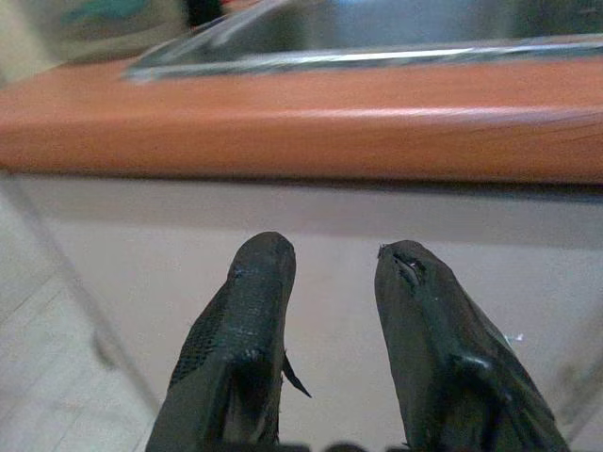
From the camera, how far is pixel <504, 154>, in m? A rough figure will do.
about 0.15 m

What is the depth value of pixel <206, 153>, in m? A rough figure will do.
about 0.19 m

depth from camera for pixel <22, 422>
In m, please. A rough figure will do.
about 0.90 m

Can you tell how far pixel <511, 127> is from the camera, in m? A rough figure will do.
about 0.15 m

